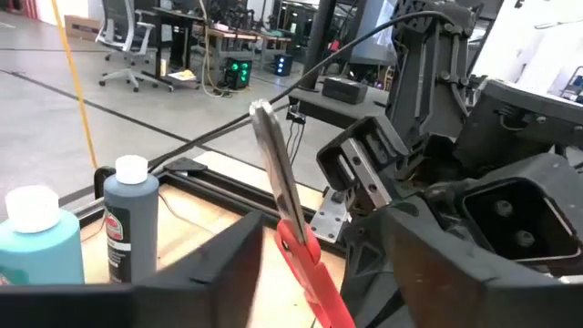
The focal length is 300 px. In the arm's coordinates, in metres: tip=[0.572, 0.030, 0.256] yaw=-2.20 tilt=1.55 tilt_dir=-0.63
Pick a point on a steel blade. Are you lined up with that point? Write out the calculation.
Steel blade: at (276, 173)
Going straight down, the gripper lands: below the picture
Error right in the picture ~ -0.021 m
Error up in the picture ~ -0.018 m, after correcting for the viewing angle (in raw pixels, the point is above the landing spot)
Picture right, in the arm's axes = (cos(yaw), sin(yaw)) = (cos(-2.20), sin(-2.20)) = (-0.589, -0.808)
Picture up, in the arm's axes = (-sin(yaw), cos(yaw)) = (0.808, -0.589)
Move = error right * picture right + error up * picture up = -0.021 * (-0.589, -0.808) + (-0.018) * (0.808, -0.589) = (-0.002, 0.028) m
New position = tip + move = (0.572, 0.030) + (-0.002, 0.028) = (0.570, 0.058) m
Distance to move = sqrt((-0.002)**2 + 0.028**2) = 0.028 m
Lined up (within 0.02 m)? 0.028 >= 0.02, so no
